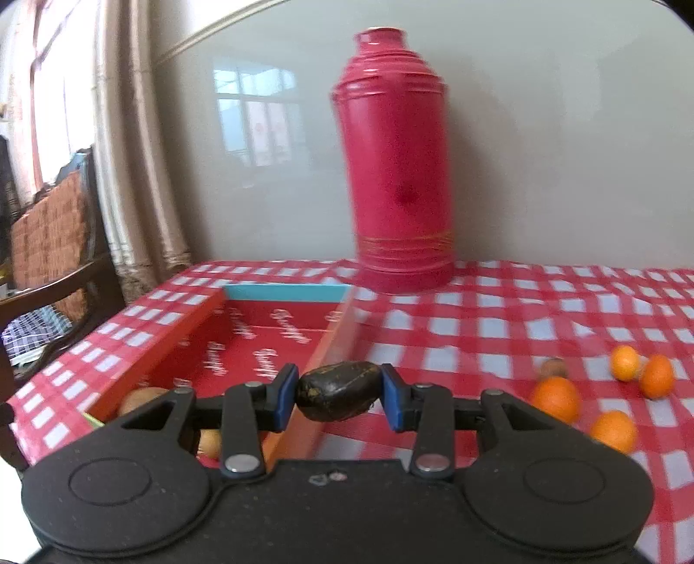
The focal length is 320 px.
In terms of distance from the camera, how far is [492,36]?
33.4 centimetres

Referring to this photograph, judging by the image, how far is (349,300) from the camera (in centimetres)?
30.6

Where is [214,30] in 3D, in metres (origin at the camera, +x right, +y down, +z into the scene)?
(-0.265, -0.564, 0.476)

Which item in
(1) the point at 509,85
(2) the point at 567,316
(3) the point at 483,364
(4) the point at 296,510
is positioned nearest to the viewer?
(4) the point at 296,510

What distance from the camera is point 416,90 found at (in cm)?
30.7

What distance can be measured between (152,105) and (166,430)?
75.7 cm

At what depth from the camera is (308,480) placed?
5.3 cm

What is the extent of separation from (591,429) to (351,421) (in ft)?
0.60

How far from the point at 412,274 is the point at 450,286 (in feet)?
0.20

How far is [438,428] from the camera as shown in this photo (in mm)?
69

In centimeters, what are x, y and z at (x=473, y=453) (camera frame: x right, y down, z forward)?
(9.0, 10.7, 18.5)

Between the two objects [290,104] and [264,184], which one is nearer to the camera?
[290,104]

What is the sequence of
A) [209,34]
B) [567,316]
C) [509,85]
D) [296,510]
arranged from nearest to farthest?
[296,510] < [567,316] < [509,85] < [209,34]

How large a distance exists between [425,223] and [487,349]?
0.17 meters

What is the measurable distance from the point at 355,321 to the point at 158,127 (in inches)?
24.72

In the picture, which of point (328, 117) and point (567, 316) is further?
point (328, 117)

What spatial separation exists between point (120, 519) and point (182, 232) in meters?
0.81

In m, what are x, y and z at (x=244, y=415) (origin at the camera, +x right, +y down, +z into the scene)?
(-0.024, 0.030, 0.075)

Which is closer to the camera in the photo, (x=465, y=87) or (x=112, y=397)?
(x=112, y=397)

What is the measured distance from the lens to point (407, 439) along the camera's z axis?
0.21 meters

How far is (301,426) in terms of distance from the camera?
19.6 centimetres

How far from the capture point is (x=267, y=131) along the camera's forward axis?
545 millimetres

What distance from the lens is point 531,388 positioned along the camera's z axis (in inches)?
9.07
